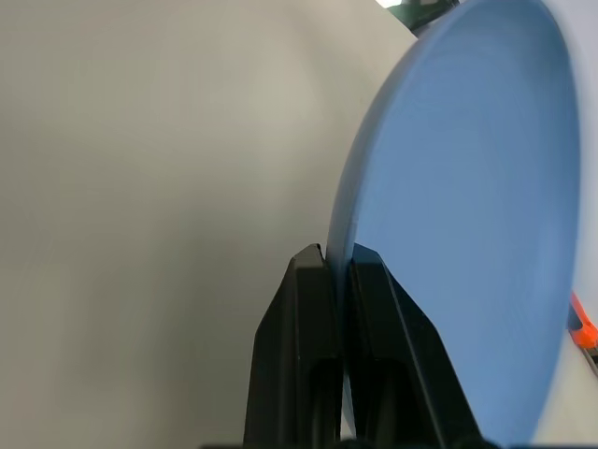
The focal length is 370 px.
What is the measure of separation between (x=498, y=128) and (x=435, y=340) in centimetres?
12.9

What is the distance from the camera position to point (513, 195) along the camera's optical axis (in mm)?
177

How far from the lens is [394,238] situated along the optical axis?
130 mm

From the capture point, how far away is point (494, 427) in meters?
0.159

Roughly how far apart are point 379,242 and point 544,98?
114 mm

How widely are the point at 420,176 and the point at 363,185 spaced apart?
0.220 ft

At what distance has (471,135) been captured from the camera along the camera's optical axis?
151 millimetres

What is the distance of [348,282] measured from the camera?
78 mm

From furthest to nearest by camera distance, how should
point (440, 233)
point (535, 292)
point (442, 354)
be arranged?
point (535, 292), point (440, 233), point (442, 354)

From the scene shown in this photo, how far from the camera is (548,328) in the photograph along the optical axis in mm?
189

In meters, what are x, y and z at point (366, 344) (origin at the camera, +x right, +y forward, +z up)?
(0.013, 0.065, -0.021)

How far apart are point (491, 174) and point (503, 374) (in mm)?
94

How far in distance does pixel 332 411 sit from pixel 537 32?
0.163m

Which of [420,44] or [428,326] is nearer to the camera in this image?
[428,326]

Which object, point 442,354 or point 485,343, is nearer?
point 442,354

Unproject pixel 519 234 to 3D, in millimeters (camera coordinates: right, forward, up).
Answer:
(113, 184, -5)

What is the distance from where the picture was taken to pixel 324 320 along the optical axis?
0.221 feet

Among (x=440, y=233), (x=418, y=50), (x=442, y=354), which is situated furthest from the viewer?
(x=440, y=233)

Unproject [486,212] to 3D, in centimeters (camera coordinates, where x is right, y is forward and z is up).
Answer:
(8.7, 16.7, 0.6)

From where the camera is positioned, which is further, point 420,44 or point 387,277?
point 420,44

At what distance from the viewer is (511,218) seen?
0.586 ft

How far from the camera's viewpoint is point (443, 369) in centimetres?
6.3

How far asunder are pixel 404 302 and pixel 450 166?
9.4cm
